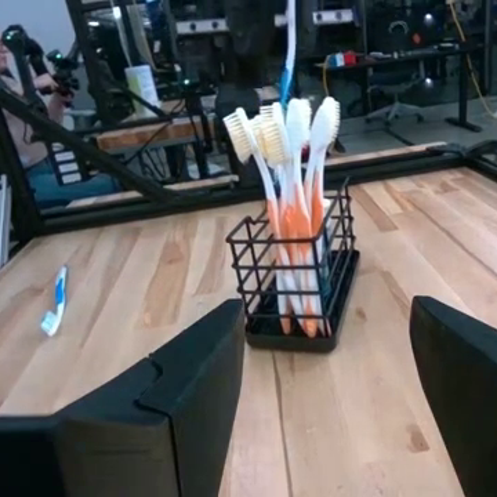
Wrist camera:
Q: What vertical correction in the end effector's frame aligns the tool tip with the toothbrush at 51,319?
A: down: 17.2 cm
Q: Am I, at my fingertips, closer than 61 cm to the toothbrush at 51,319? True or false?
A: true
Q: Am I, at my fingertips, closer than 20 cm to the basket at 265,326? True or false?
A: false
